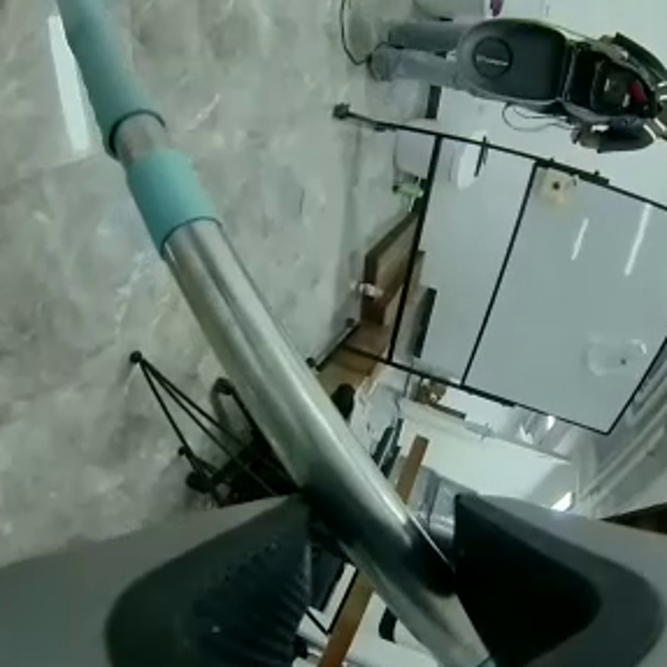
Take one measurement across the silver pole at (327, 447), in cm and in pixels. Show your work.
True size ≈ 1.6 cm
Endpoints: (291, 472), (349, 433)
Size in pixels = √((349 − 291)² + (472 − 433)²) = 70 px
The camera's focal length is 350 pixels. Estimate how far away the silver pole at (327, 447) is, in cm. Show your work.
Depth = focal length × true size ÷ size in pixels = 350 × 1.6 ÷ 70 = 8.0 cm
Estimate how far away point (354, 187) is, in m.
1.739
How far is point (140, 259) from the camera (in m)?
0.723
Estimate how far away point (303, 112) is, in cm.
110.6
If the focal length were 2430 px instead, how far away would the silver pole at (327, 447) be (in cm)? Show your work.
Depth = focal length × true size ÷ size in pixels = 2430 × 1.6 ÷ 70 = 55.5 cm
